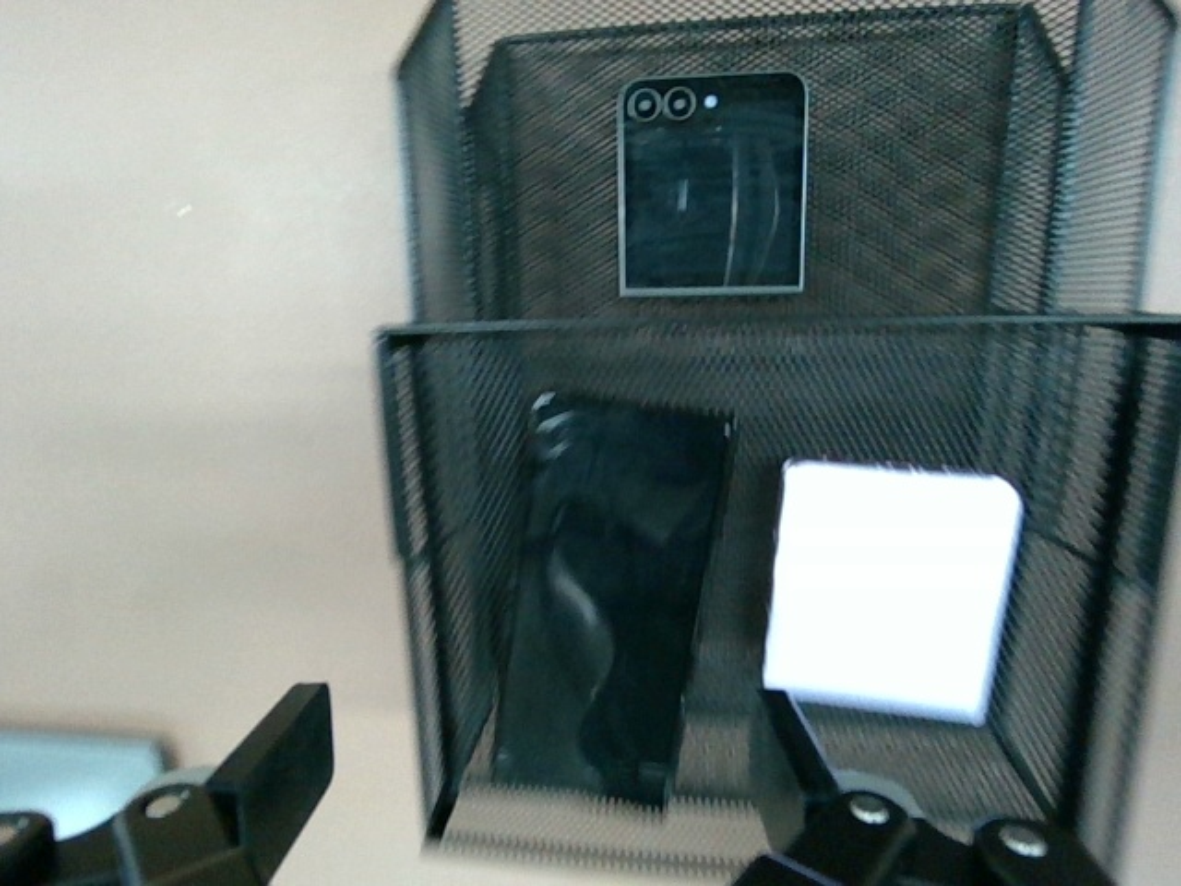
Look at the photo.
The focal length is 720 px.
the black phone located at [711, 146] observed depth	27 cm.
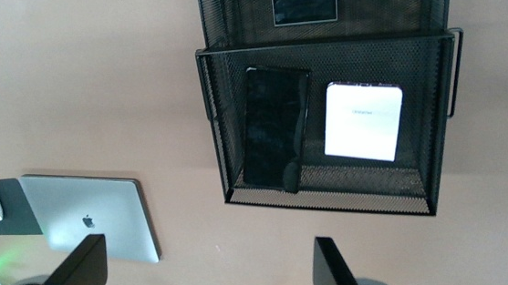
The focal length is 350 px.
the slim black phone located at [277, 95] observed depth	39 cm.
